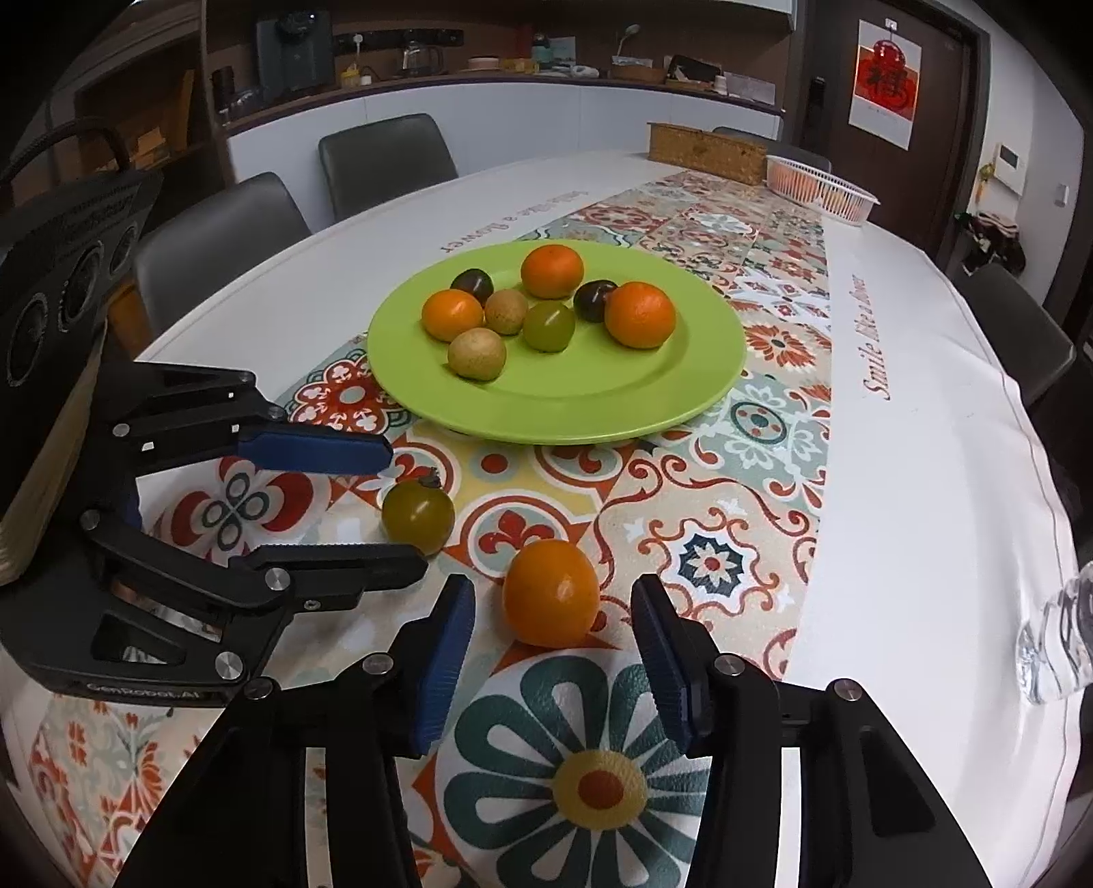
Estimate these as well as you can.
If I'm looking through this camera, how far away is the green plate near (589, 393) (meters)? Depth: 0.202 meters.
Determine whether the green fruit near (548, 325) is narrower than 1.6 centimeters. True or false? false
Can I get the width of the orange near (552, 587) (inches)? 1.2 inches, roughly.
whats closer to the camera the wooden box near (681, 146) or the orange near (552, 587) The orange, I think.
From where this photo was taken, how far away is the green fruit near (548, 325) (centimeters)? I'd say 21.1 centimeters.
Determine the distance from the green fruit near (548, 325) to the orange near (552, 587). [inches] Around 5.6 inches, point to point.
